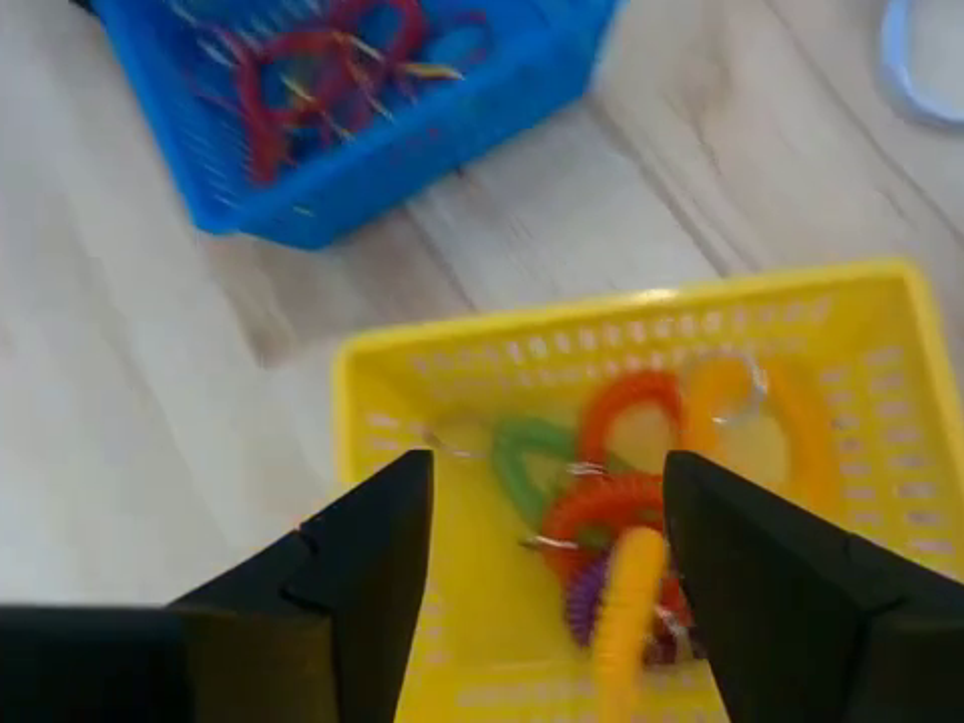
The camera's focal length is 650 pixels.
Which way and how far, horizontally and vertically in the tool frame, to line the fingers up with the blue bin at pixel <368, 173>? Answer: left by 50mm, then up by 40mm
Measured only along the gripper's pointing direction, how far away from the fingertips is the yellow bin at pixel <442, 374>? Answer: 85mm
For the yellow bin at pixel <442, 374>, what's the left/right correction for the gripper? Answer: left by 24mm
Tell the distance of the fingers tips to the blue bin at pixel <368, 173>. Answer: 139mm
